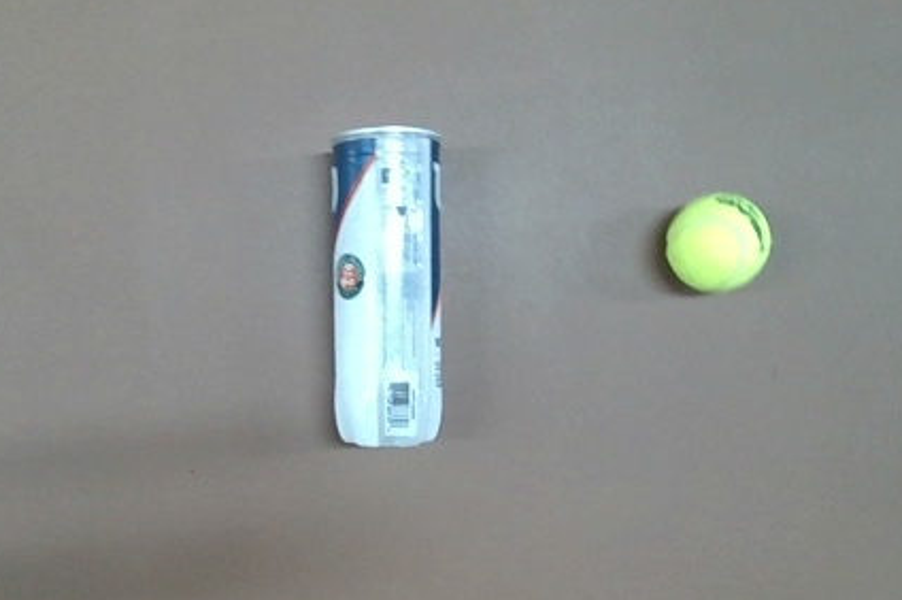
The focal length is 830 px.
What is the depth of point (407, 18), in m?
0.585
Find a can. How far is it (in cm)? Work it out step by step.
Position in the image: (386, 169)
Endpoints: (385, 126), (388, 445)
Span in pixels = √((388 - 385)² + (445 - 126)²) = 319 px
Actual span ≈ 21.0 cm
Distance = focal length · actual span / span in pixels = 830 · 21.0 / 319 = 54.6 cm
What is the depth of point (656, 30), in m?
0.586
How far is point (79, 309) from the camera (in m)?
0.614
